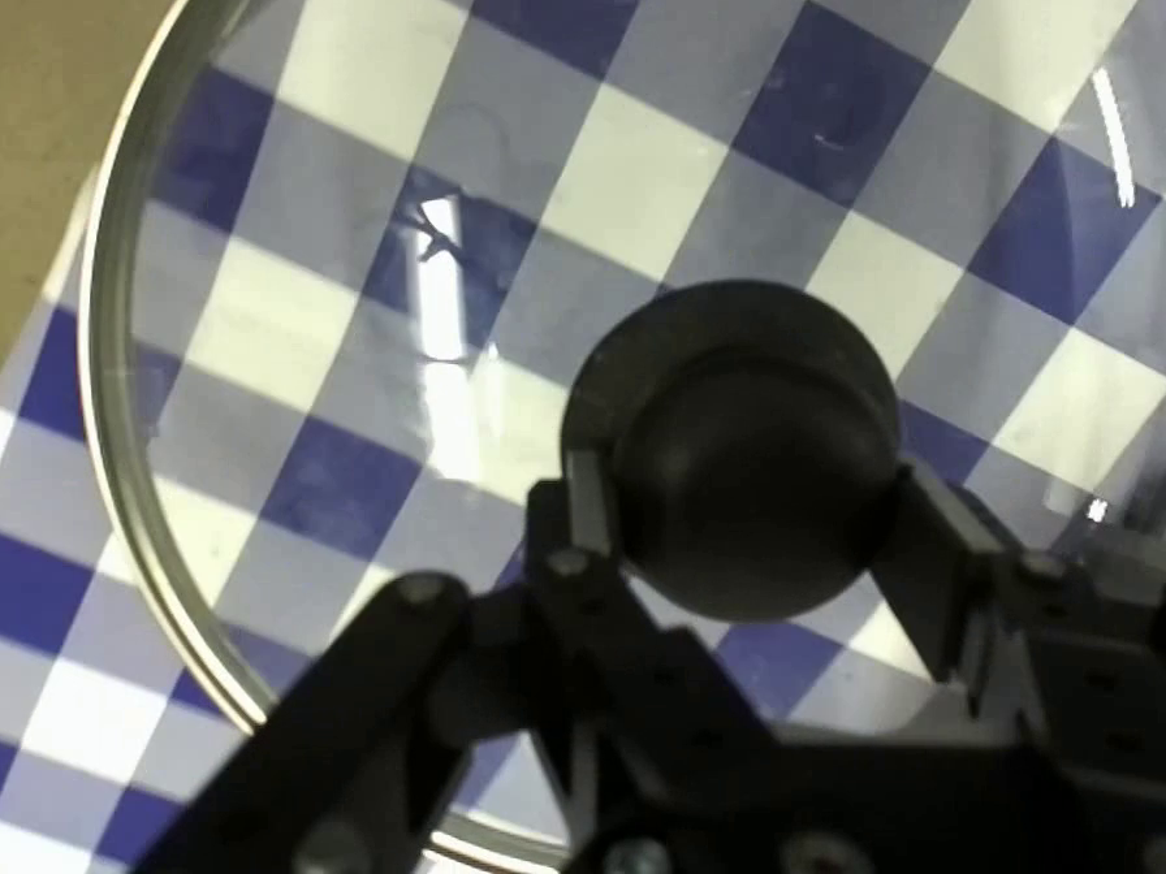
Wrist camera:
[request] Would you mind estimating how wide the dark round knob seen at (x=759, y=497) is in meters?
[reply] It's about 0.055 m across.
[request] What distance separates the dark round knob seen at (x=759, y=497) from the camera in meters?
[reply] That's 0.147 m.
